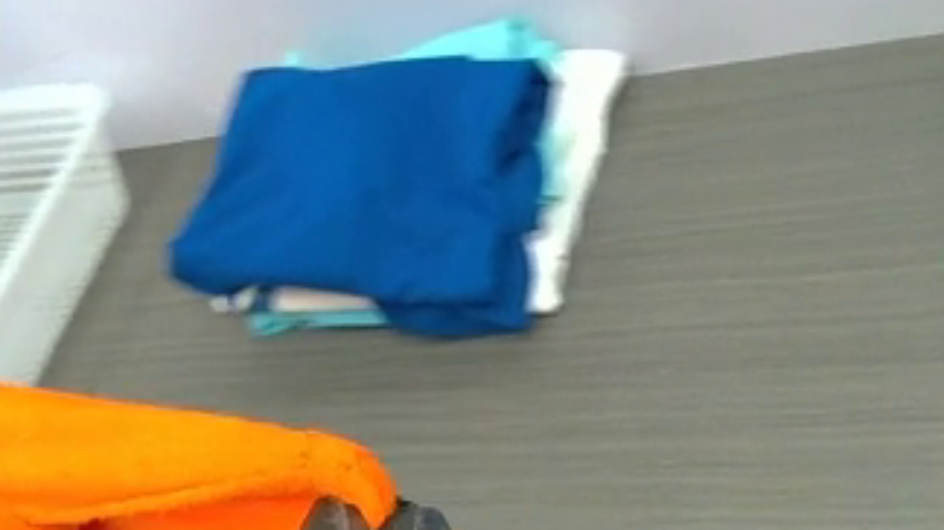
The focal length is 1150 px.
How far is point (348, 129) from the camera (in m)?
0.760
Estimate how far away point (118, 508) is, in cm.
16.0
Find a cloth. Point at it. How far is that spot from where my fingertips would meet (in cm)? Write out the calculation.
Where the fingertips would meet: pixel (385, 523), depth ≈ 14.9 cm
Cloth: pixel (380, 182), depth ≈ 73.0 cm
Forward = object depth - fingertip depth = 73.0 - 14.9 = 58.1 cm
Right of the fingertips ≈ -1.4 cm
Down from the fingertips ≈ -14.8 cm
Distance = sqrt(forward^2 + right^2 + down^2) = sqrt(58.1^2 + (-1.4)^2 + (-14.8)^2) = 60.0 cm
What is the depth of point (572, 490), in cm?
66.1
